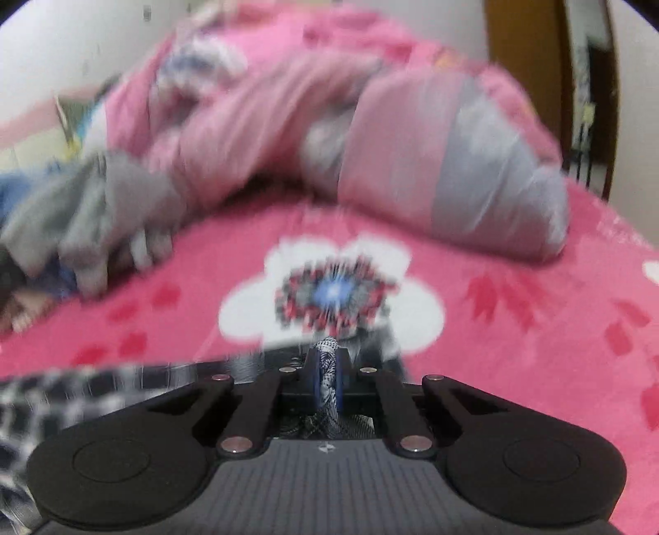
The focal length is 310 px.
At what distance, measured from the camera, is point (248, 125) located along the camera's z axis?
43.9 cm

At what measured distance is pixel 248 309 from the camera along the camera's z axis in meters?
0.312

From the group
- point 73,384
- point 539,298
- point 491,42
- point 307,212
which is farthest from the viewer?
point 491,42

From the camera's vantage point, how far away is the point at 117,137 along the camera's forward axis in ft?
1.672

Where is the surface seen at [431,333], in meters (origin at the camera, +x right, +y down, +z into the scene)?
(0.088, 0.044, 0.252)

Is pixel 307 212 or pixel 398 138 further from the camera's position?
pixel 307 212

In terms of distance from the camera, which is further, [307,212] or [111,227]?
[307,212]

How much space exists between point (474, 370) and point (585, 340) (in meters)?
0.128

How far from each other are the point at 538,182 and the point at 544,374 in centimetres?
20.7

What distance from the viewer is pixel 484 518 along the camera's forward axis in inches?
1.31

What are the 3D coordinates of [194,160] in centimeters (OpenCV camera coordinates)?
(-23.2, -21.0, 46.6)

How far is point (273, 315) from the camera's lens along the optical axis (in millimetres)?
298

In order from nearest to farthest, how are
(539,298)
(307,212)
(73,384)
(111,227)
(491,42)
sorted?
(73,384)
(539,298)
(111,227)
(307,212)
(491,42)

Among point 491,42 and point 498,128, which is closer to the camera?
point 498,128

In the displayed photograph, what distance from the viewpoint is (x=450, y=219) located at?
1.143 ft

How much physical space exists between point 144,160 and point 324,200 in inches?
15.76

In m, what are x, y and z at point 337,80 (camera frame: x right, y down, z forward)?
(0.014, -0.313, 0.401)

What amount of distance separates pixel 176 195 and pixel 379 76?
0.396 m

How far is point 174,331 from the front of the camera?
296 mm

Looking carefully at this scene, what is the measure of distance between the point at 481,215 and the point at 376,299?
16.0cm

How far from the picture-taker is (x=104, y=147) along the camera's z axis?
504mm

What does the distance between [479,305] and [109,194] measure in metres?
0.496

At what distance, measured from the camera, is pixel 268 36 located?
0.526 meters
